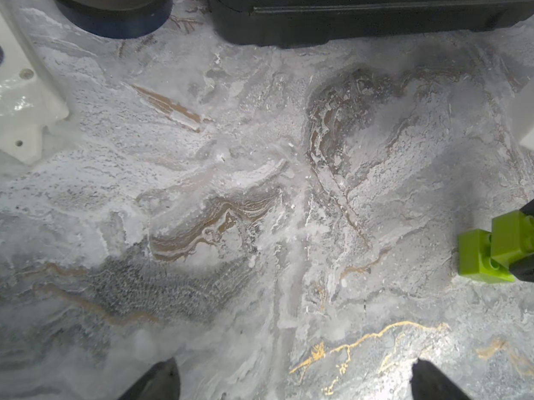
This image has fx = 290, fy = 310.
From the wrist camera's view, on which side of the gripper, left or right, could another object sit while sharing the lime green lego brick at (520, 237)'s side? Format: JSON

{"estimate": "right"}

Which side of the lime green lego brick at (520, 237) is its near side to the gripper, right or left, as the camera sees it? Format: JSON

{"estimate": "left"}

